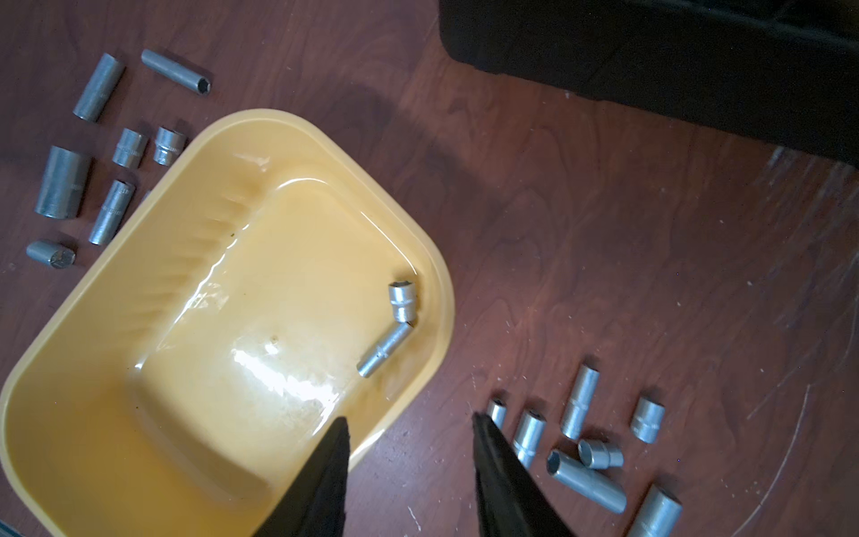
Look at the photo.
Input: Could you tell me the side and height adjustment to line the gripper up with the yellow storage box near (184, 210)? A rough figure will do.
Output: Left: 5 in / up: 1 in.
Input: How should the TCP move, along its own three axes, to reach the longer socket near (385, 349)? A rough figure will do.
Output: Left: 1 in / down: 2 in / forward: 4 in.
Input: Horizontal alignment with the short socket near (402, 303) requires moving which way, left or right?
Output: Left.
